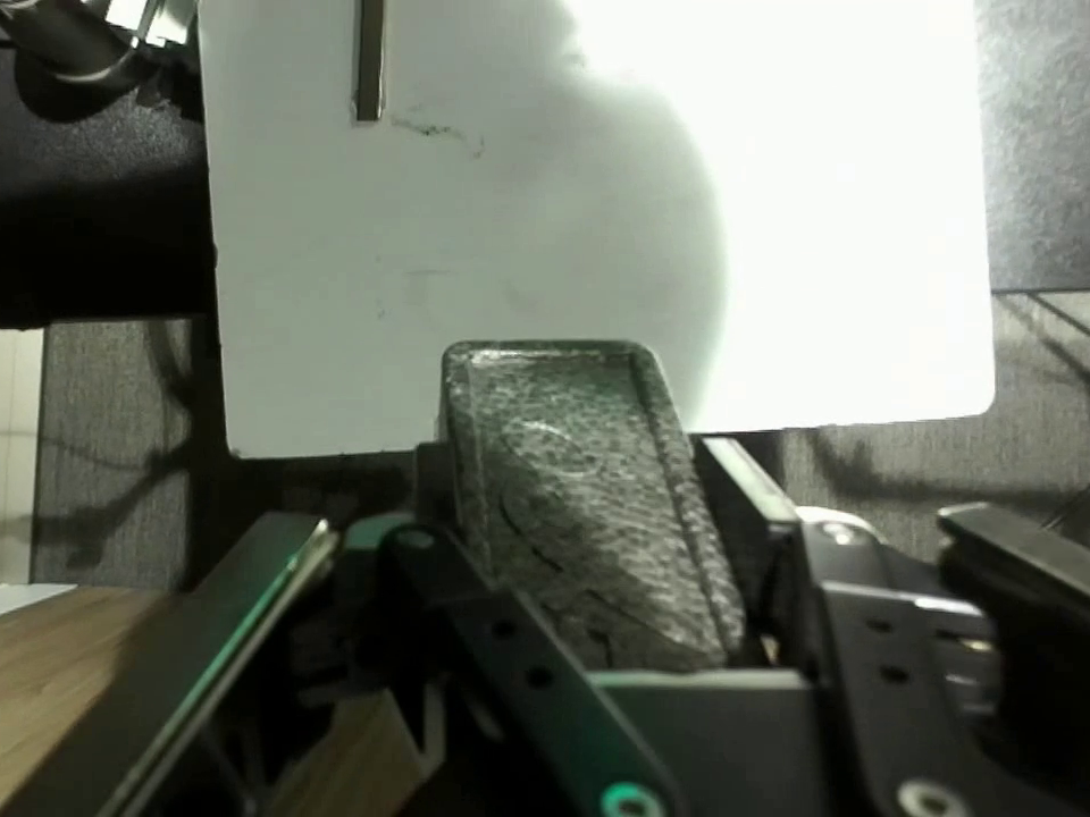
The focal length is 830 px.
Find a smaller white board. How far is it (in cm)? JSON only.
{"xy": [460, 249], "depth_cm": 34.2}
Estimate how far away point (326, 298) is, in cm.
35.0
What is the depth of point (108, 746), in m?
0.08
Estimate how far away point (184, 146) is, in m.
0.41
